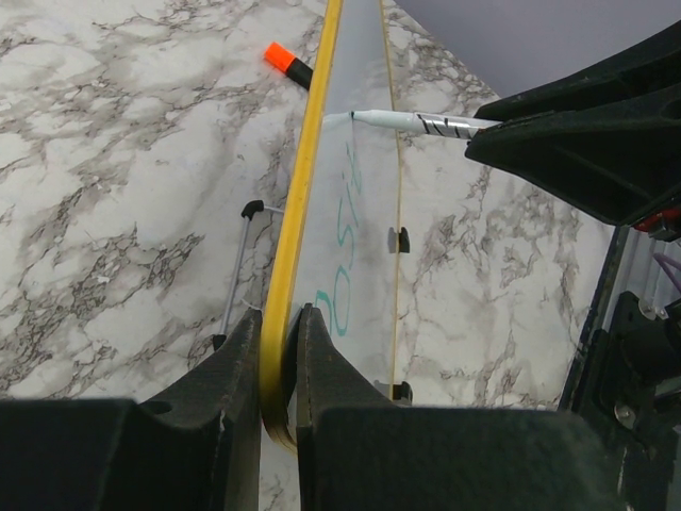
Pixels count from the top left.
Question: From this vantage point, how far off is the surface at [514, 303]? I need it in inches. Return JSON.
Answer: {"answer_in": 21.3}

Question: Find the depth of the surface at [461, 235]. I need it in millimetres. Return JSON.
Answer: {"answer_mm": 553}

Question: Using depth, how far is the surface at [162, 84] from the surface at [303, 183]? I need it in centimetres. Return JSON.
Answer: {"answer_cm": 37.9}

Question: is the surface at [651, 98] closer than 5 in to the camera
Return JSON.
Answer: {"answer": false}

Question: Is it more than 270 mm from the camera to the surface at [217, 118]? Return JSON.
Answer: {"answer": true}

